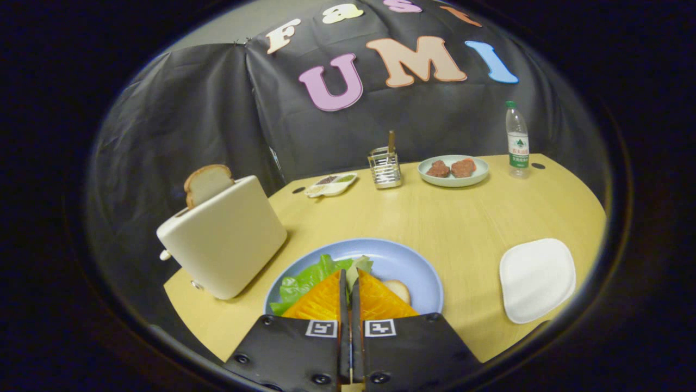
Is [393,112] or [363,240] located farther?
[393,112]

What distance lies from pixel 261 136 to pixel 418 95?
86.8cm

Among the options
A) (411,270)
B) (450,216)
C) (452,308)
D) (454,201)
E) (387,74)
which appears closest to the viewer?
(452,308)

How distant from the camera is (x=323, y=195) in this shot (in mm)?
587

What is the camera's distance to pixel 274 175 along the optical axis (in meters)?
0.956

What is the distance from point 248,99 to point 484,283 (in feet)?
4.280

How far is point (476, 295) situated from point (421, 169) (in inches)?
17.69

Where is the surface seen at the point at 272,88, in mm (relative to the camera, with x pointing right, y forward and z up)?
(-475, 768, 780)

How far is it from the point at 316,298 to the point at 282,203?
1.926 feet

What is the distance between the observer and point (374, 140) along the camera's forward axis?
0.792 metres

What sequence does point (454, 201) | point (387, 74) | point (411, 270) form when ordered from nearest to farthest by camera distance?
point (411, 270) < point (454, 201) < point (387, 74)

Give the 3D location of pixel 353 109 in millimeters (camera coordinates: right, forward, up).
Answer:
(5, 739, 509)

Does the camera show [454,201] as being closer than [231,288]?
No

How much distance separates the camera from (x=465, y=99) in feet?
1.720

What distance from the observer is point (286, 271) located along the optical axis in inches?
9.15

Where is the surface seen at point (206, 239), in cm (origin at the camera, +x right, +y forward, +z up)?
(-22.2, 19.9, -6.3)

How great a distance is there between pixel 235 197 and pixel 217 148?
2.112 ft

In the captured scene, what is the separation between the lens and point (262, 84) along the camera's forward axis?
753 millimetres

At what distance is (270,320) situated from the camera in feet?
0.203

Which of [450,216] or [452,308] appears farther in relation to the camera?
[450,216]

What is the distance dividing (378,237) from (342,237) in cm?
7.4

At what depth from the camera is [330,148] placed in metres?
0.876

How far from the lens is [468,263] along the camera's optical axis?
0.196 meters
